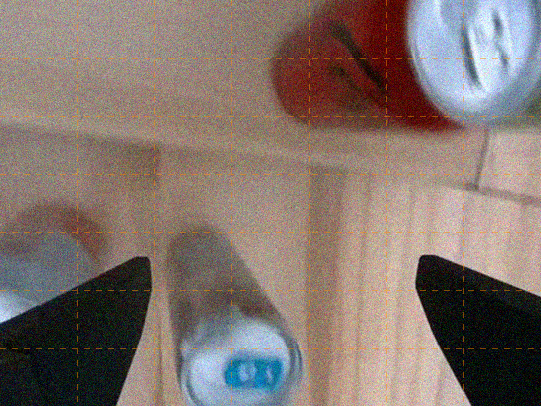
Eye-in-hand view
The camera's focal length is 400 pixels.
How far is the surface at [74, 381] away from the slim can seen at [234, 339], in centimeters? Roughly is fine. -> 9
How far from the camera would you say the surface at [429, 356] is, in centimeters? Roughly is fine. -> 37
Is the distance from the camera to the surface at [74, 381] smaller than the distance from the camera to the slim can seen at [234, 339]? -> Yes
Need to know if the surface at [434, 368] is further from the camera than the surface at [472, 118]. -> Yes
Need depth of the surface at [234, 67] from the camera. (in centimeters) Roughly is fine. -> 22
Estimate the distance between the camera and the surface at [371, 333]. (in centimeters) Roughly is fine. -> 34
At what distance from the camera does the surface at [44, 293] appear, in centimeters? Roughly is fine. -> 14
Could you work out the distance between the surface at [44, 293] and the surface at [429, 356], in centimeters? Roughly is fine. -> 34
